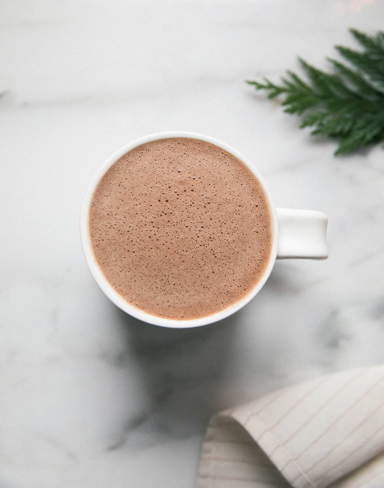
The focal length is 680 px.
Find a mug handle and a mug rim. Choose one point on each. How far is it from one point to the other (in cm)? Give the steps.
Mug handle: pixel (302, 234), depth ~ 31.8 cm
Mug rim: pixel (98, 270), depth ~ 30.2 cm
Gap across the image ~ 9.5 cm
Depth gap = 31.8 - 30.2 = 1.6 cm
Distance = sqrt(gap across the image**2 + depth gap**2) = sqrt(9.5**2 + 1.6**2) = 9.6 cm
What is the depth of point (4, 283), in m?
0.356
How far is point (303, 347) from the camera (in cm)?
36.4
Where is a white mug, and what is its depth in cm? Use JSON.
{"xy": [283, 247], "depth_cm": 31.4}
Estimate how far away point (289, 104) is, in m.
0.365
